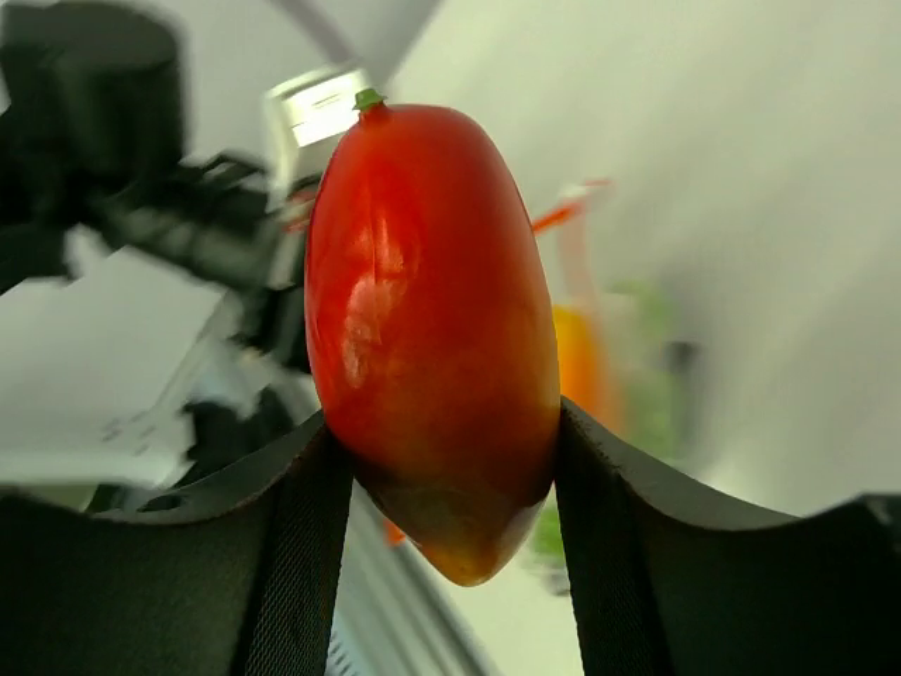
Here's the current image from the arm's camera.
> Length of the red oval fruit (longest side)? Tell me briefly.
Looks like 10.8 cm.
> How wide should I open the fingers to get around the red oval fruit? Tell me briefly.
About 5.1 cm across.
> how far away is the red oval fruit from the camera in this shot
Tell me briefly.
Somewhere near 9.9 cm.
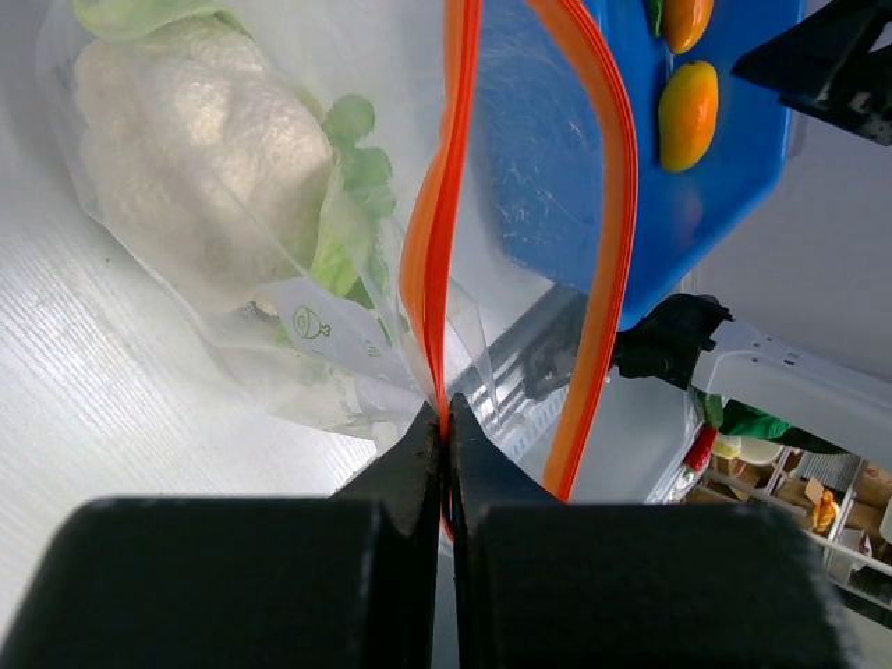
> Length of the yellow-orange fruit near [689, 101] (longest side)? Tell me briefly.
Looks like 11.2 cm.
> How wide should I open the fingers to get around the yellow-orange fruit near [689, 101]? Tell me briefly.
About 6.4 cm across.
> how far away is the yellow-orange fruit near [689, 101] from the camera in this shot
Tell me briefly.
Somewhere near 59.8 cm.
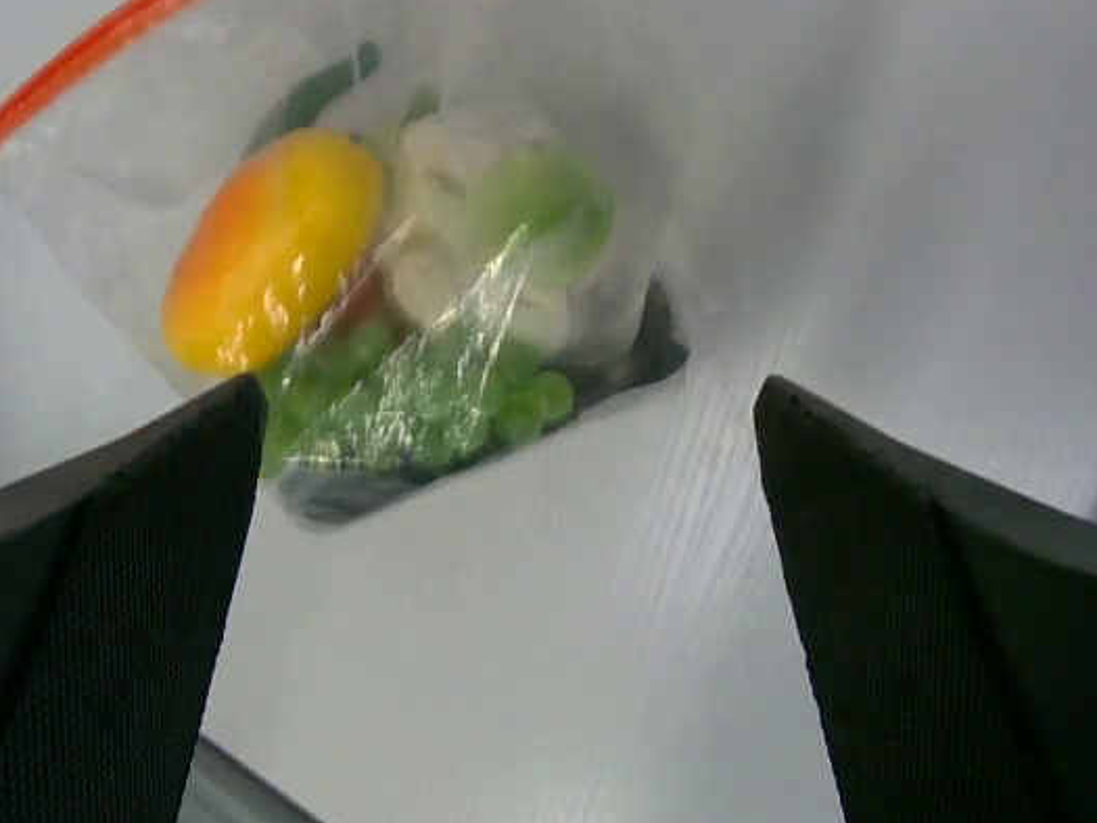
> Length of the food near [283, 234] (longest side)? Tell me briefly.
Looks like 11.0 cm.
> How wide should I open the fingers to get around the food near [283, 234]? Tell me briefly.
About 6.2 cm across.
> how far away is the bag from the camera in this shot
Tell me briefly.
Somewhere near 31.0 cm.
